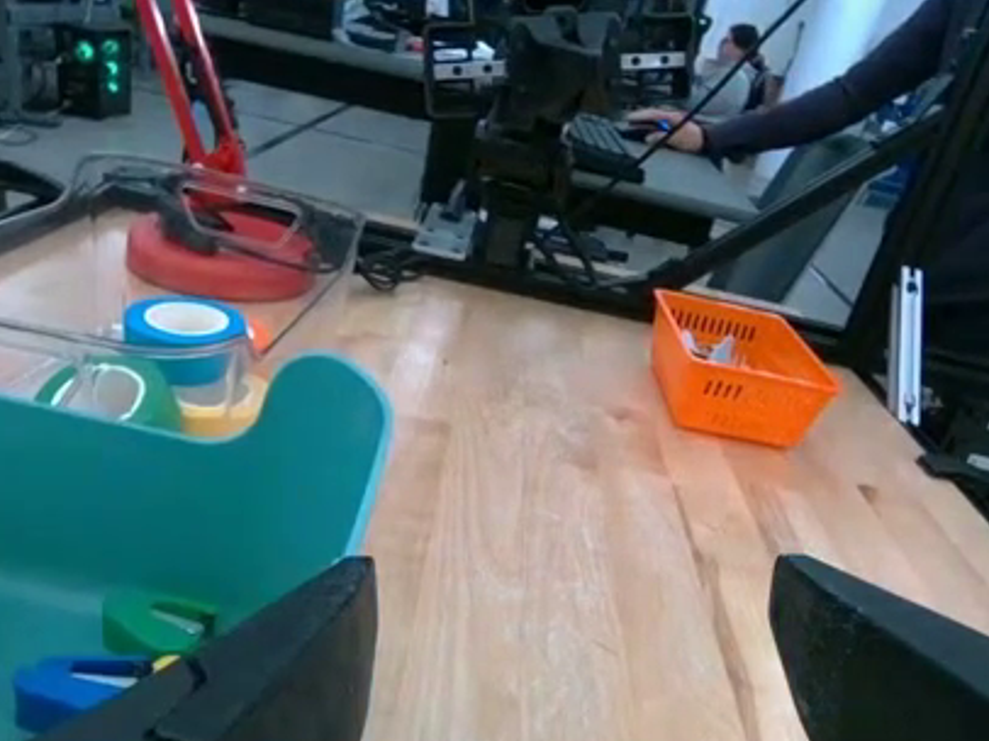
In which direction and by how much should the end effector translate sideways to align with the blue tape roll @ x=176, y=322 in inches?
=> left by 7.0
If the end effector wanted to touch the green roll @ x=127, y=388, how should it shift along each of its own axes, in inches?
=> left by 5.7; down by 0.9; forward by 6.9
